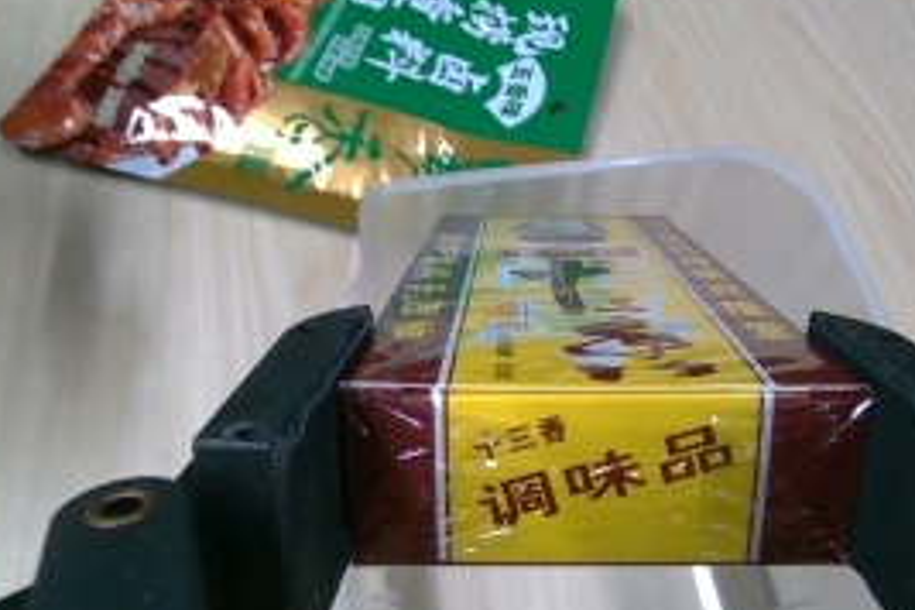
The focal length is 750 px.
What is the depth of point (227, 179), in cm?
29.5
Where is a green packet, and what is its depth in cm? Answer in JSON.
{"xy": [289, 73], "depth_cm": 31.5}
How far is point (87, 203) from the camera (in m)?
0.291
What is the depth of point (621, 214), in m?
0.216
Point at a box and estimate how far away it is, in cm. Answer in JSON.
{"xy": [601, 416], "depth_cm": 7.9}
